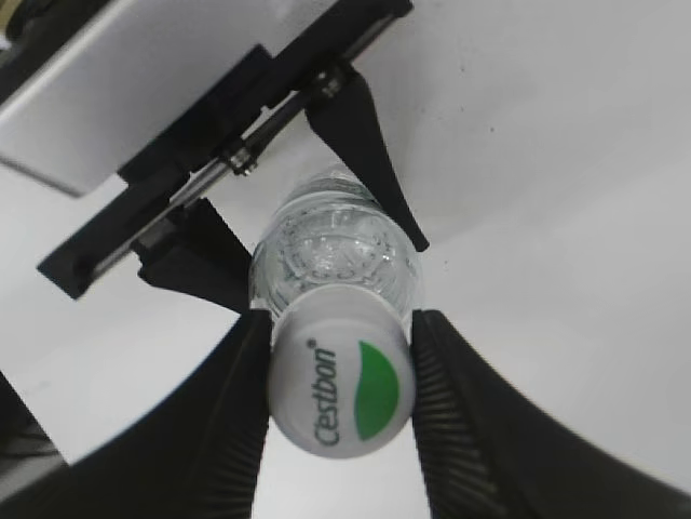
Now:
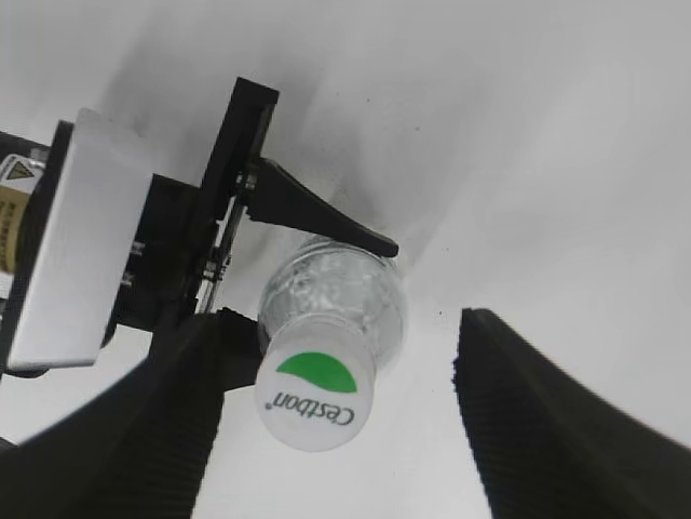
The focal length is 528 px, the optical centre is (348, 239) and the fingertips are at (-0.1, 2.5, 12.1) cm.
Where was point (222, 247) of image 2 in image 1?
[257, 137]
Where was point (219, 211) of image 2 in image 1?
[276, 99]
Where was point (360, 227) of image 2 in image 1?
[403, 203]
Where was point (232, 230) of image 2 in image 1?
[276, 126]
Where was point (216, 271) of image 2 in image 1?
[245, 164]
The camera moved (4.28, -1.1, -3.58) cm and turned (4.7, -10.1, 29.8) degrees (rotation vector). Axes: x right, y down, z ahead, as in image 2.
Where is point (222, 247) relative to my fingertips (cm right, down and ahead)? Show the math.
In image 1: (257, 137)
Lens distortion: small
With the camera's turn undone = (257, 137) rotated by (-4.7, 10.1, -29.8) degrees = (321, 215)
Parallax in x = 321 - 222 = 99 px
Pixels from centre = 321 - 348 = -27 px
Depth = (focal length × move right - pixels from centre × move ahead) / parallax = (528 × 4.28 - (-27) × (-3.58)) / 99 = (2259.84 - 96.66) / 99 = 2163.18 / 99 = 21.9 cm
Right of the camera = (x - centre x) × depth / focal length = (222 - 348) × 21.9 / 528 = -5.2 cm
Down from the camera = (y - centre y) × depth / focal length = (247 - 239) × 21.9 / 528 = 0.3 cm
From the fingertips = (right, down, depth) - fingertips = (-5.2, 0.3, 21.9) - (-0.1, 2.5, 12.1) = (-5.1, -2.2, 9.8) cm
Between the fingers? no
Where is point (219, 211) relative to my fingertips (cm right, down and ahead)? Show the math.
In image 1: (276, 99)
Lens distortion: small
With the camera's turn undone = (276, 99) rotated by (-4.7, 10.1, -29.8) degrees = (319, 174)
Parallax in x = 319 - 219 = 100 px
Pixels from centre = 319 - 348 = -29 px
Depth = (focal length × move right - pixels from centre × move ahead) / parallax = (528 × 4.28 - (-29) × (-3.58)) / 100 = (2259.84 - 103.82) / 100 = 2156.02 / 100 = 21.6 cm
Right of the camera = (x - centre x) × depth / focal length = (219 - 348) × 21.6 / 528 = -5.3 cm
Down from the camera = (y - centre y) × depth / focal length = (211 - 239) × 21.6 / 528 = -1.1 cm
From the fingertips = (right, down, depth) - fingertips = (-5.3, -1.1, 21.6) - (-0.1, 2.5, 12.1) = (-5.2, -3.6, 9.5) cm
Between the fingers? no
